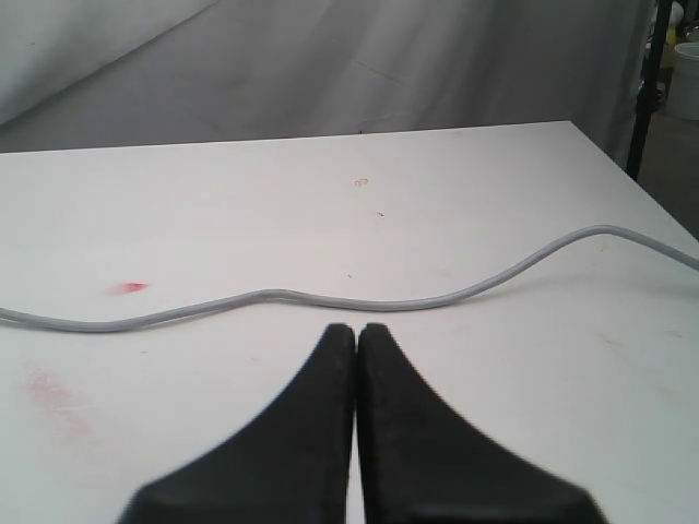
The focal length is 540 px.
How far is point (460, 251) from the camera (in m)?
0.47
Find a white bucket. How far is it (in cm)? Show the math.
Pixel: (683, 103)
Endpoints: (682, 44), (682, 118)
Size in pixels = 118 − 44 = 74 px
Actual size ≈ 36.1 cm
Depth = focal length × actual size ÷ size in pixels = 540 × 36.1 ÷ 74 = 263.4 cm
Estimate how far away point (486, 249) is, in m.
0.47
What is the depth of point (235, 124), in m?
0.97
